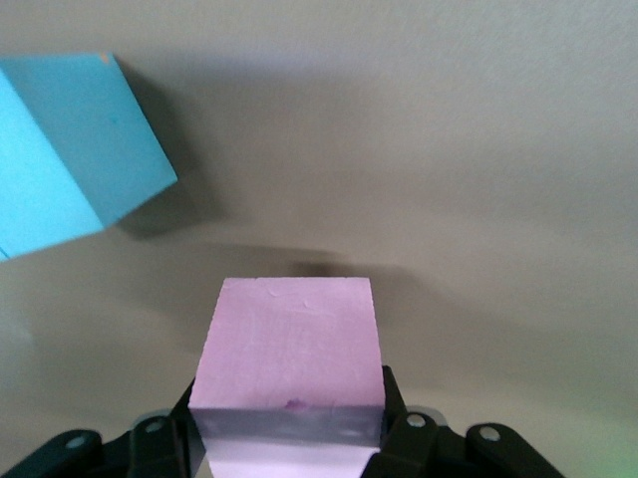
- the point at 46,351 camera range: 27 cm
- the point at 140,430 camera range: 11 cm
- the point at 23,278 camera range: 24 cm
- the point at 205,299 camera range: 22 cm
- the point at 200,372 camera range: 13 cm
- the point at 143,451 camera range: 10 cm
